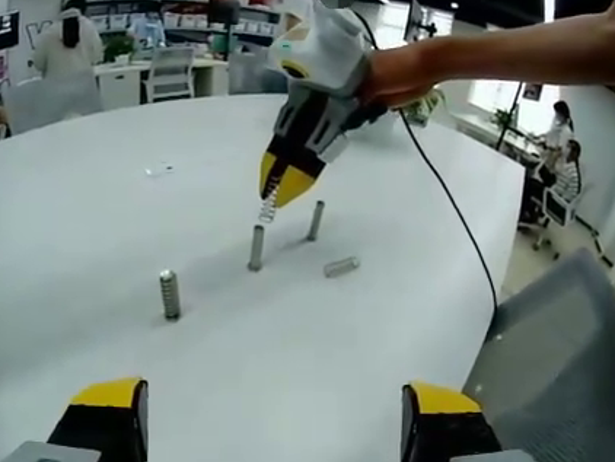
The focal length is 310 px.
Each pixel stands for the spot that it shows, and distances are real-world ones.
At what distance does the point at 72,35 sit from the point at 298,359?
2.54 metres

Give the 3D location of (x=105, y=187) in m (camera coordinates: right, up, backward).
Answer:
(-0.347, 0.081, -0.448)

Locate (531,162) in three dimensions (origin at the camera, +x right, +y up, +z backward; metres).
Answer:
(2.362, 0.740, -2.558)

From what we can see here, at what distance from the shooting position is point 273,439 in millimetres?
199

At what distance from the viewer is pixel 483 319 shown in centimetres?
36.0

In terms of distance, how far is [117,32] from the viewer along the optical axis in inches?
147.39

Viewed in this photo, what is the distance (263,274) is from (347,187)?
32.0 cm

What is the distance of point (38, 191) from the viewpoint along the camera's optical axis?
39.9cm

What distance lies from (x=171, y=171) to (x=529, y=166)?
337.7cm

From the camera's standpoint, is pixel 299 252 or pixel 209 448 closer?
pixel 209 448

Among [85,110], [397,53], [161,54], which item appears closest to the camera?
[397,53]

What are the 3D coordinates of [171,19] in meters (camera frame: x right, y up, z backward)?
(-2.356, 3.903, -4.235)

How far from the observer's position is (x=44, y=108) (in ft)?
2.59

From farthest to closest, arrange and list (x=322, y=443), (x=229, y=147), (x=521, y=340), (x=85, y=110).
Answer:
1. (x=85, y=110)
2. (x=229, y=147)
3. (x=521, y=340)
4. (x=322, y=443)

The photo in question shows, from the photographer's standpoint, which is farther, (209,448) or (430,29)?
(430,29)

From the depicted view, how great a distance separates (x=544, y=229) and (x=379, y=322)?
11.316 feet

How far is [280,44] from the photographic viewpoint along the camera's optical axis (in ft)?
0.75

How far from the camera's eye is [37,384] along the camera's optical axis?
166mm

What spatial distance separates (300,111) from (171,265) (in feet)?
0.74

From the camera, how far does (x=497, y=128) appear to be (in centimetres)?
343.8

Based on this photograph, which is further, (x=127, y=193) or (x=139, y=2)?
(x=139, y=2)

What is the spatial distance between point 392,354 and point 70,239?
1.392ft

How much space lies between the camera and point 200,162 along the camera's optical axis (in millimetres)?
582
